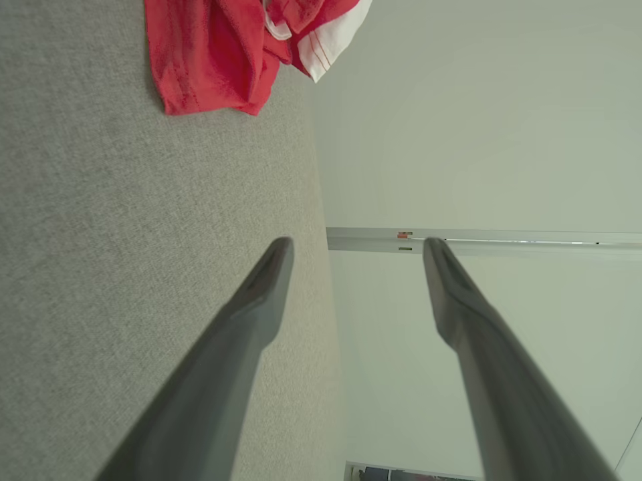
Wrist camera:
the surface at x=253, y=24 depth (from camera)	0.168 meters.
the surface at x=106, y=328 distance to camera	0.154 meters.
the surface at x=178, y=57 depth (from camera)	0.165 meters.
